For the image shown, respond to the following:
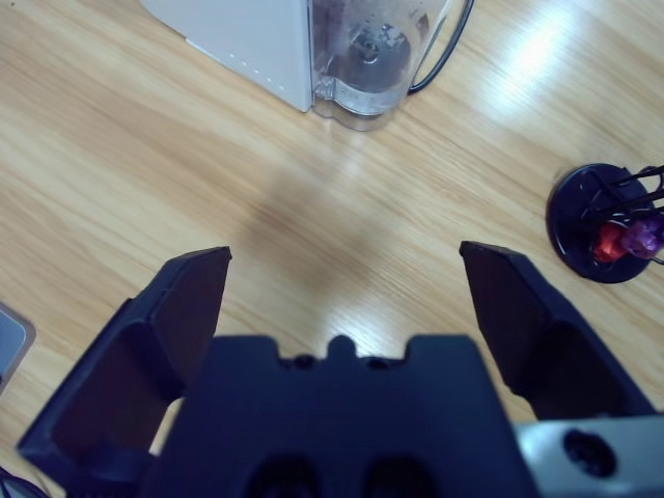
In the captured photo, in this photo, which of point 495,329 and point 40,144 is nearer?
point 495,329

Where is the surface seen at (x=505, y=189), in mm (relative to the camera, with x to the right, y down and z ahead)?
(149, -67, 278)

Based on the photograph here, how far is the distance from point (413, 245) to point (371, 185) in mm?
64

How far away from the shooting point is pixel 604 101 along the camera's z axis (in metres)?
0.29

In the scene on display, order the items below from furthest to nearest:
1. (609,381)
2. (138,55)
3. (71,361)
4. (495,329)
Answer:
(138,55), (71,361), (495,329), (609,381)

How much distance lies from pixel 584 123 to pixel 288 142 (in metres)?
0.28

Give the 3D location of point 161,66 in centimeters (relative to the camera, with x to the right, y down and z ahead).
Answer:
(-15.5, -17.1, 26.4)

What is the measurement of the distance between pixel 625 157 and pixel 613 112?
0.05 meters

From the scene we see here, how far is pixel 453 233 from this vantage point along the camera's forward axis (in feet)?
0.89

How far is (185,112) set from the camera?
0.26 meters

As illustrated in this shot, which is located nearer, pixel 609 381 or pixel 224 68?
pixel 609 381

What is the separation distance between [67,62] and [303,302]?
29.3 cm

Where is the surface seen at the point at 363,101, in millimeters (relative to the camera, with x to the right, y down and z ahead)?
(17, -122, 230)

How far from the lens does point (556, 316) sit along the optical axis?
0.239ft

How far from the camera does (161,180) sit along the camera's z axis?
256 mm

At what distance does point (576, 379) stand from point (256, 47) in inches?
10.27

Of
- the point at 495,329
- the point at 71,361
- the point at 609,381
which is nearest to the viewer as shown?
the point at 609,381

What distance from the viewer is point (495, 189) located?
0.28m

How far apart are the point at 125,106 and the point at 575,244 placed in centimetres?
40.7

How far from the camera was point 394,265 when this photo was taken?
265mm

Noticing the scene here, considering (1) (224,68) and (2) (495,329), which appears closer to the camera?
(2) (495,329)

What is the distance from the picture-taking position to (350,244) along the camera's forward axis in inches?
10.39

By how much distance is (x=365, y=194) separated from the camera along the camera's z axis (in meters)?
0.27
